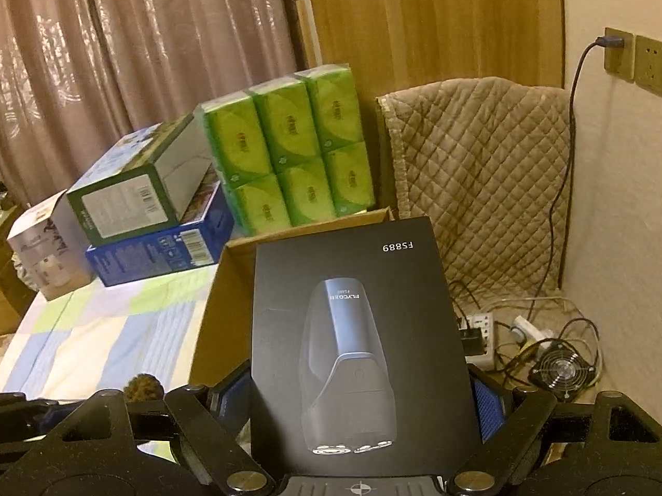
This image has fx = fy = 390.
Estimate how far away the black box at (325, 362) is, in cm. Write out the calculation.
Real span ≈ 7.0 cm
Opposite edges: (252, 373), (460, 342)
Apparent span = sqrt((460 - 252)^2 + (373 - 342)^2) = 210 px
Distance from the camera = focal length * real span / apparent span = 390 * 7.0 / 210 = 13.0 cm
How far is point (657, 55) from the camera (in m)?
0.388
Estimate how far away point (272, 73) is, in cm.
134.1
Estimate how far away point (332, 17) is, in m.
0.576
